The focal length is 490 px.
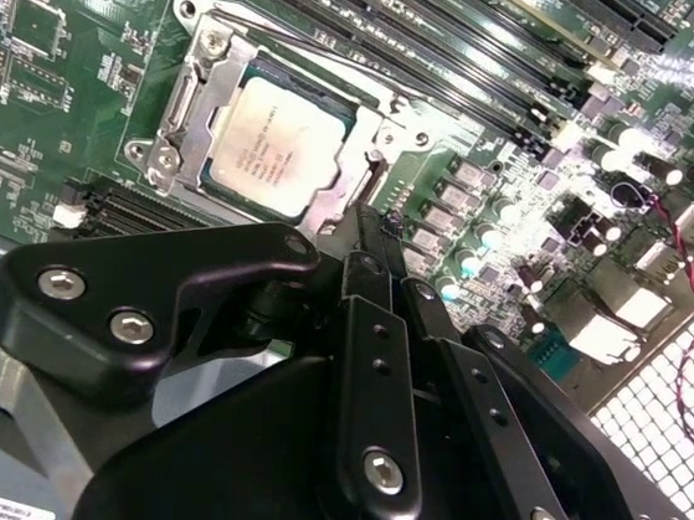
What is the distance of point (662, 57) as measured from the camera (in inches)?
6.96

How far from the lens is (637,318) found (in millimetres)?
195

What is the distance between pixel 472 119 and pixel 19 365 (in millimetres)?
164

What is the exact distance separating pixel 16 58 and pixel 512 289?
215 millimetres

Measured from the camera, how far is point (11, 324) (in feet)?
0.212

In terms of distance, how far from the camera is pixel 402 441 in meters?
0.070

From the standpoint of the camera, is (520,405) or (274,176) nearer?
(520,405)

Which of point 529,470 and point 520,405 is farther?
point 520,405

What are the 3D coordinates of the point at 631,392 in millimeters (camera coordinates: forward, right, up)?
(196, 112, -52)

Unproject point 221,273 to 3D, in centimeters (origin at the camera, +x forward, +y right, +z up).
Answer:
(9.0, -2.3, -0.3)

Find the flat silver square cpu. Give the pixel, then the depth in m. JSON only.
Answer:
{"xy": [276, 140], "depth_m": 0.178}

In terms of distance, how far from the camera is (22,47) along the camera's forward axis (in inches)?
6.63

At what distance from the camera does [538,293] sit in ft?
0.729

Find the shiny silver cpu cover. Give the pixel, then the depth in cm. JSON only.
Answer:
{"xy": [188, 109], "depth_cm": 17.4}

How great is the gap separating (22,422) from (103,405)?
0.045 ft

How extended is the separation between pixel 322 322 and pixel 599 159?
13.8 centimetres

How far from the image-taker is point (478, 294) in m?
0.222

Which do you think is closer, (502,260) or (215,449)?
(215,449)

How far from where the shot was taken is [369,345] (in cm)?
8.7
